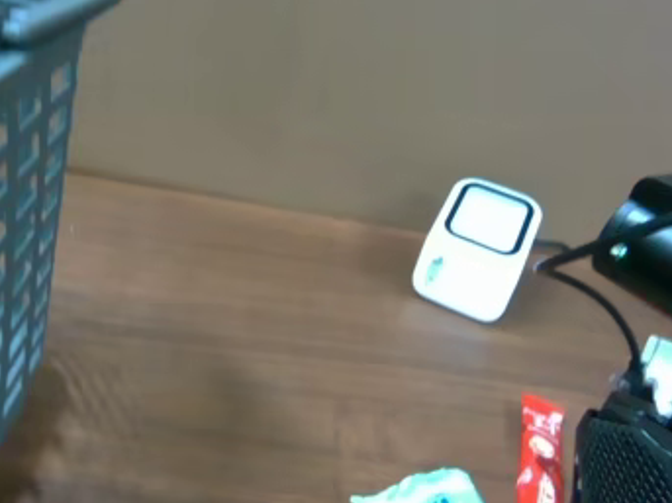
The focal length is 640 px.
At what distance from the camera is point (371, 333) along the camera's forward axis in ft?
1.847

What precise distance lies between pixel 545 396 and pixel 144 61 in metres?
0.487

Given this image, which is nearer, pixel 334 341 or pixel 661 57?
pixel 334 341

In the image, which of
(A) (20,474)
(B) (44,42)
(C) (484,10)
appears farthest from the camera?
(C) (484,10)

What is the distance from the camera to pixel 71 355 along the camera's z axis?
18.22 inches

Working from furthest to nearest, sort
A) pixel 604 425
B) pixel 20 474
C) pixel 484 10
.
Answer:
pixel 484 10 → pixel 20 474 → pixel 604 425

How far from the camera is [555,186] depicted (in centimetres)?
71.8

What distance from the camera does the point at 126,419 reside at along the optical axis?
1.397ft

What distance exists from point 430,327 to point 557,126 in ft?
0.857

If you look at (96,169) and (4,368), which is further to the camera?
(96,169)

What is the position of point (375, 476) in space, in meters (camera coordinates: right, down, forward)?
(0.024, 0.150, 0.437)

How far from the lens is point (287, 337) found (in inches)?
21.08

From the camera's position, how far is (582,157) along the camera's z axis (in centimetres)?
69.9

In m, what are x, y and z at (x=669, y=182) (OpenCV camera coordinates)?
(0.171, -0.036, 0.344)

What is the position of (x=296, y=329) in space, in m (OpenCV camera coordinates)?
(-0.035, 0.066, 0.546)

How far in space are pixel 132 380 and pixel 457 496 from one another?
235 millimetres

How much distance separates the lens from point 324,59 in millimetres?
629

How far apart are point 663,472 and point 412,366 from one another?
0.467 metres

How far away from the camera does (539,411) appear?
51.3 centimetres

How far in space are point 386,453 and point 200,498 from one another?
135 mm

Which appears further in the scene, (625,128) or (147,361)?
(625,128)

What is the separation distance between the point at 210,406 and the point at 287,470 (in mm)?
72

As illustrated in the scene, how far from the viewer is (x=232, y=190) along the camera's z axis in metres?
0.709
